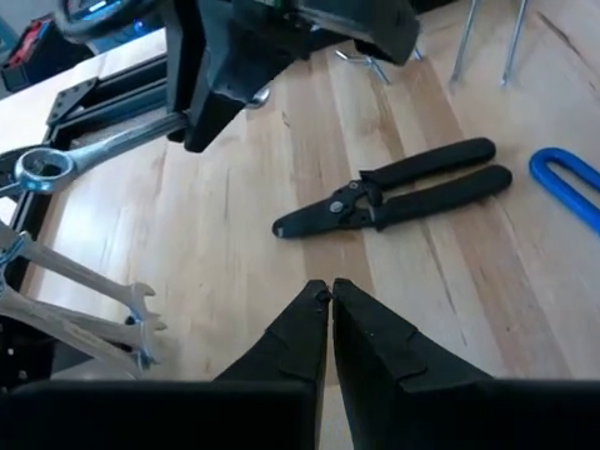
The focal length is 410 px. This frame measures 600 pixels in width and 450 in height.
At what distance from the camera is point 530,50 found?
31.9 cm

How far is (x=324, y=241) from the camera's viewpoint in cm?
28.8

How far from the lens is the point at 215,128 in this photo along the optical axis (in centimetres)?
21.5

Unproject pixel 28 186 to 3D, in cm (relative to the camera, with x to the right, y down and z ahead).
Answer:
(-11.2, -1.6, 16.4)

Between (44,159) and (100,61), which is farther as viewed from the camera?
(100,61)

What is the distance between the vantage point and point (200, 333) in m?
0.281

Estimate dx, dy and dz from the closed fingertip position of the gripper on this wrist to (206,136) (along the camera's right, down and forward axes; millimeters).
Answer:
(-59, -67, 106)

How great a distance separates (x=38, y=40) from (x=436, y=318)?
2.215m

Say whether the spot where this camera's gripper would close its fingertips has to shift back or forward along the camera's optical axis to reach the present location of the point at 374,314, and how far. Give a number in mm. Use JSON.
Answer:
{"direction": "back", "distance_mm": 27}

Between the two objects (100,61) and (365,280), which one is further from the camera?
(100,61)

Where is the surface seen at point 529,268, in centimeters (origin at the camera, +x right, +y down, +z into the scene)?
(13.2, 2.5, 23.2)

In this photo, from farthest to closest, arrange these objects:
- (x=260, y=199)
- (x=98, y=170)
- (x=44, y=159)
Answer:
(x=98, y=170), (x=260, y=199), (x=44, y=159)

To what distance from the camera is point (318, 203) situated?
0.300 meters

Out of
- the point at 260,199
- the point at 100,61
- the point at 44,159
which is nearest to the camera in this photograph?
the point at 44,159

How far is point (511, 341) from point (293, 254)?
14.6cm

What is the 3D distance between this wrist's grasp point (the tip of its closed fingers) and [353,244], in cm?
17.2

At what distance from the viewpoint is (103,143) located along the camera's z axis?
0.182m

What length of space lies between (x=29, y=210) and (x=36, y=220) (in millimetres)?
12

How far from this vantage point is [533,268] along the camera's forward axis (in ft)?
0.759

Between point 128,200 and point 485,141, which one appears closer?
point 485,141

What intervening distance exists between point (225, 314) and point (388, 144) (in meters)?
0.177

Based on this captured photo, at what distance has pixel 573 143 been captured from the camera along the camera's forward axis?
26.5cm

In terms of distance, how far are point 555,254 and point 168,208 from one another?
0.297m

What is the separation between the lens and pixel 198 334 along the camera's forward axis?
0.281m

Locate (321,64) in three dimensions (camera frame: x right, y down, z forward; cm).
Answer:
(2.1, -15.8, 39.8)

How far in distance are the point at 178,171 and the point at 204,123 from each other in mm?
188

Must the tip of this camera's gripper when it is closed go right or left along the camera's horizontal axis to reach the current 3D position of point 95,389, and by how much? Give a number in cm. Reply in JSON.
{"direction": "left", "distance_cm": 2.7}
